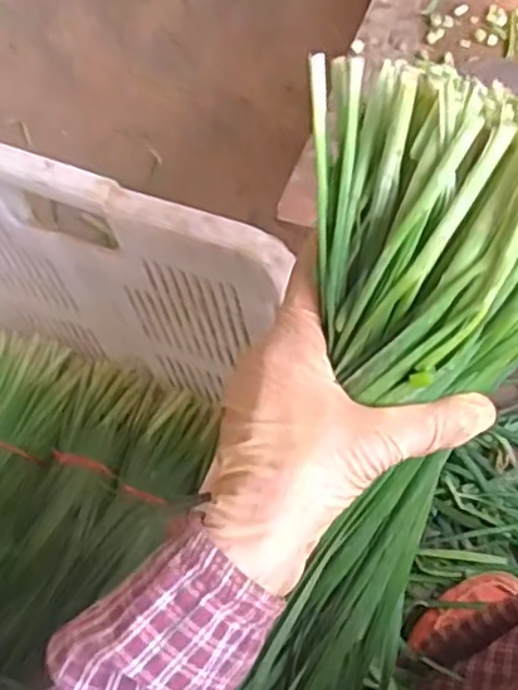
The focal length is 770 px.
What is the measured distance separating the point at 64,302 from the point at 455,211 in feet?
1.879

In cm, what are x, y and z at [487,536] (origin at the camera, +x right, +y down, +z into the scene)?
(24.4, 20.5, 78.3)

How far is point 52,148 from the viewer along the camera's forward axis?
3.770ft

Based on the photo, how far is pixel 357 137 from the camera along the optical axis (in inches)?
11.65

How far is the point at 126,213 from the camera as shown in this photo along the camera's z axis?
0.607 meters

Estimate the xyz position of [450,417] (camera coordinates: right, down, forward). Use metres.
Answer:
(0.079, 0.031, 0.310)

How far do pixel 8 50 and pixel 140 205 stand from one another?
0.793 meters

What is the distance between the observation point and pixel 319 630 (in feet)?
1.285

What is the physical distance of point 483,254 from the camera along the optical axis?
27.5cm

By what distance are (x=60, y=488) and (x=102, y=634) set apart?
51.3 cm

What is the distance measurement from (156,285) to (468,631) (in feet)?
1.256

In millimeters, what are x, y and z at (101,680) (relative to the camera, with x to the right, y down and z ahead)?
(-61, 130, 293)

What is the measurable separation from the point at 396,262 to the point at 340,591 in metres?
0.181

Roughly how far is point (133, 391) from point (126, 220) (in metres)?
0.256

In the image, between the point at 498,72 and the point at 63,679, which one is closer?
the point at 63,679

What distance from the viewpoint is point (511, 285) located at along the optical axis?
0.943 ft

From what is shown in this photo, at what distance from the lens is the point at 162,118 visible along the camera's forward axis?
114.6cm

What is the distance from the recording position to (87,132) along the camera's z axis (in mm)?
1159

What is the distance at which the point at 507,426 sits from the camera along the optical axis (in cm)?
84.7
